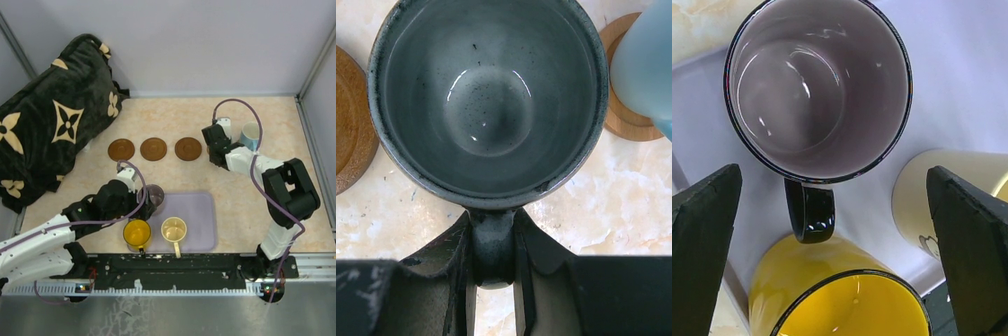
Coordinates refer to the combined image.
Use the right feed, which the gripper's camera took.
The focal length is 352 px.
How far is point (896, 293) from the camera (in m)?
0.18
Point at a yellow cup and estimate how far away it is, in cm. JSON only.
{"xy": [836, 301], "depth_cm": 23.9}
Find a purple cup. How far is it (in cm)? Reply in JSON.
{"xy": [819, 85], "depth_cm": 23.7}
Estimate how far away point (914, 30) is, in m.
0.27
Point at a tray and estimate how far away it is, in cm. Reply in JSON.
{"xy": [980, 49], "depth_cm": 28.9}
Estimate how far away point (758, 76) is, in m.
0.23
